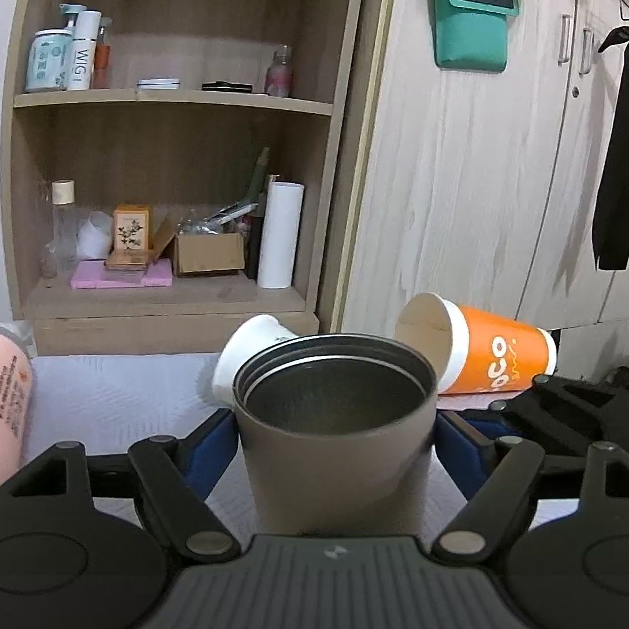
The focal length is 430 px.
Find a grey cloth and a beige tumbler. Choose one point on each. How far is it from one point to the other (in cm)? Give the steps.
Grey cloth: at (101, 402), depth ≈ 26.5 cm
Beige tumbler: at (335, 413), depth ≈ 16.3 cm
Difference across the image ≈ 16.4 cm
Depth difference = 26.5 - 16.3 = 10.2 cm
Straight-line distance = √(difference across the image² + depth difference²) = √(16.4² + 10.2²) = 19.3 cm
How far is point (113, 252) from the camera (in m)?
0.68
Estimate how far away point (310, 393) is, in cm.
16.5
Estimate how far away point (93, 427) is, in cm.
24.1
